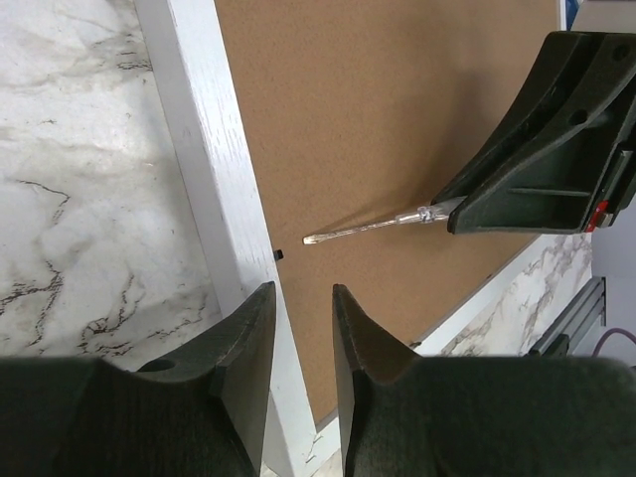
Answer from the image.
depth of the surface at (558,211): 22.4 centimeters
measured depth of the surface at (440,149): 26.0 centimeters
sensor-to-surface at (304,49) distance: 17.4 centimeters
